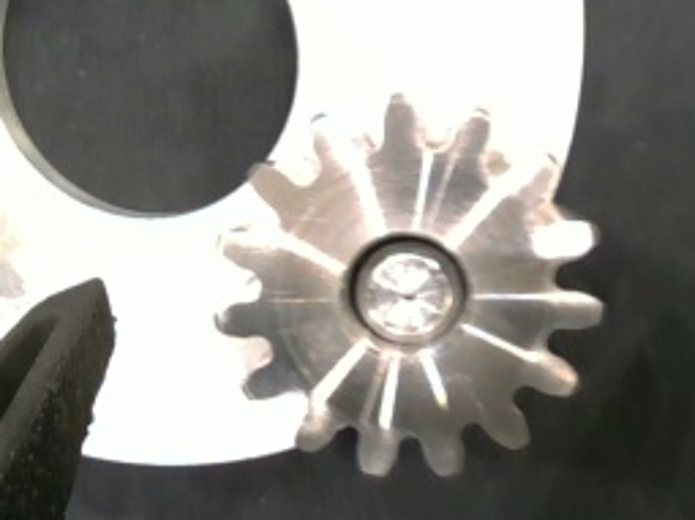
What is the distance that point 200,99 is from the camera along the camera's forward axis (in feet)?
0.488

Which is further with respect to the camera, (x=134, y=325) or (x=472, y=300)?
(x=134, y=325)

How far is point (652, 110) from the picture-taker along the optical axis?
0.144 m

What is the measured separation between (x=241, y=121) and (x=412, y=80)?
1.16 inches

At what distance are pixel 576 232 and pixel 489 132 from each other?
16mm

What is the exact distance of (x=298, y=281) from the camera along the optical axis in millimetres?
109

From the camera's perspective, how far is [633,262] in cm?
14.9

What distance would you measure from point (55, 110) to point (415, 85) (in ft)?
0.198

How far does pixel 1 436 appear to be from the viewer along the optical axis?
9.6 cm

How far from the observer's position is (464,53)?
0.450 feet

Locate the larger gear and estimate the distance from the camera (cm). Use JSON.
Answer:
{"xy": [418, 287], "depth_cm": 10.8}

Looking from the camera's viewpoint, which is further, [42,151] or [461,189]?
[42,151]

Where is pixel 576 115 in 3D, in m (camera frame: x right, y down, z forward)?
(0.037, -0.023, 0.146)

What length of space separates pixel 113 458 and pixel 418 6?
91 mm

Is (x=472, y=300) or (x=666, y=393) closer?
(x=472, y=300)

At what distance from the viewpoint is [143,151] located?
0.151 meters

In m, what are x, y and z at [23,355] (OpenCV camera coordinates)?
(-0.040, 0.012, 0.109)

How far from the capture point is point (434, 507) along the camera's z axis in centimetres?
15.9
